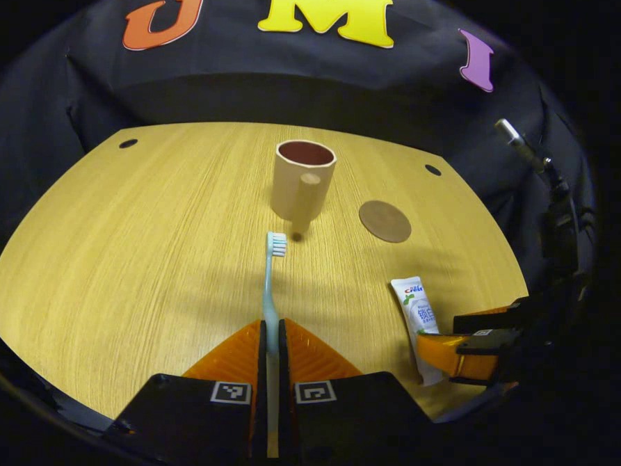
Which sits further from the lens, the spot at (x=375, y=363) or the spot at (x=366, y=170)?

spot at (x=366, y=170)

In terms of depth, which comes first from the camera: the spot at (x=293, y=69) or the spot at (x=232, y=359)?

spot at (x=232, y=359)

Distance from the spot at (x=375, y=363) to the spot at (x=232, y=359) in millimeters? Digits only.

154

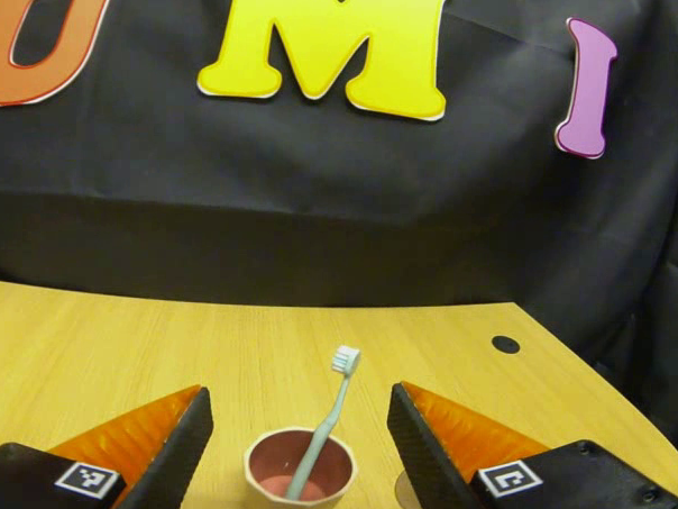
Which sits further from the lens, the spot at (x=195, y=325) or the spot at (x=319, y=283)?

spot at (x=319, y=283)

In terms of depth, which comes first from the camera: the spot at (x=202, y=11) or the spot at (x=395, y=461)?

spot at (x=395, y=461)

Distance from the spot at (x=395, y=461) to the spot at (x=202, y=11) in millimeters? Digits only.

607

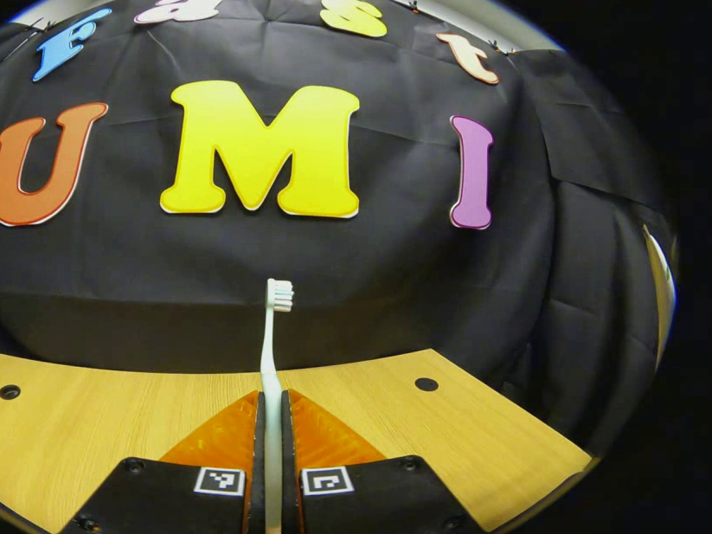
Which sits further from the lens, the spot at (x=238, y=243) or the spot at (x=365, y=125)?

spot at (x=365, y=125)

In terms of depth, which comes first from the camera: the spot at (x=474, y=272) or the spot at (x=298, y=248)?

spot at (x=298, y=248)

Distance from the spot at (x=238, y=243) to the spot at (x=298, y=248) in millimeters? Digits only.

95

